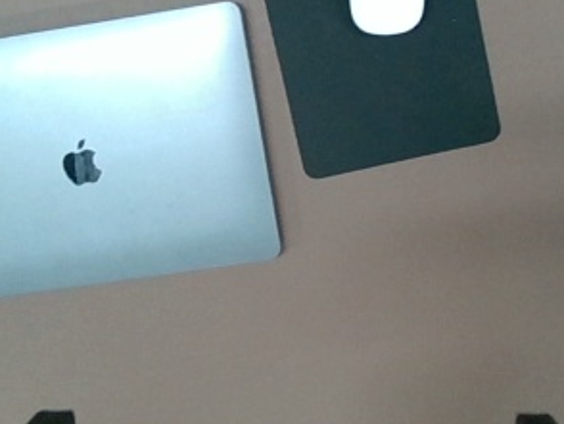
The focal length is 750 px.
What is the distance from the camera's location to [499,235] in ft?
2.02

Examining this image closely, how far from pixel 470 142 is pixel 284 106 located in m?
0.16

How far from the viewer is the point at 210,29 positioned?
590mm

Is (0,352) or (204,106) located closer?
(204,106)

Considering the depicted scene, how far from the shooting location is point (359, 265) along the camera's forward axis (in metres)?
0.63

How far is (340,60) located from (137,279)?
25.4 centimetres

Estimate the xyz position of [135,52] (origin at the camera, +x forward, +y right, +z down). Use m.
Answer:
(0.600, -0.117, -0.128)

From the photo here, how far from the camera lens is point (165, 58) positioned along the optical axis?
598mm

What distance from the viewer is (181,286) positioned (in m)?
0.65

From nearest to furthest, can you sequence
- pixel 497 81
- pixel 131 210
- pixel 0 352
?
pixel 497 81 → pixel 131 210 → pixel 0 352

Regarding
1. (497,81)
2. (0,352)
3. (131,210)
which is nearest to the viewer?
(497,81)

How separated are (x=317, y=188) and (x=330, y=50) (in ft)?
0.38

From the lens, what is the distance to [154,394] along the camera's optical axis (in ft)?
2.22

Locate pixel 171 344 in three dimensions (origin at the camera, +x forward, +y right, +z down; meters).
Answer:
(0.665, -0.095, 0.115)

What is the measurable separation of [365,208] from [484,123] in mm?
120

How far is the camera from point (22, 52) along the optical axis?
61.0 cm

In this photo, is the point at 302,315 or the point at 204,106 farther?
the point at 302,315

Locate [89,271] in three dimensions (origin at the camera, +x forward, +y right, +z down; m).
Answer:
(0.647, -0.162, 0.049)

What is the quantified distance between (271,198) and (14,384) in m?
0.29

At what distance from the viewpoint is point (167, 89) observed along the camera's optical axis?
1.980 ft

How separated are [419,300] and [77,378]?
1.013 ft

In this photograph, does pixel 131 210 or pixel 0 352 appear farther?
pixel 0 352

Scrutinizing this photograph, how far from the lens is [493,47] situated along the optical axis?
0.58m
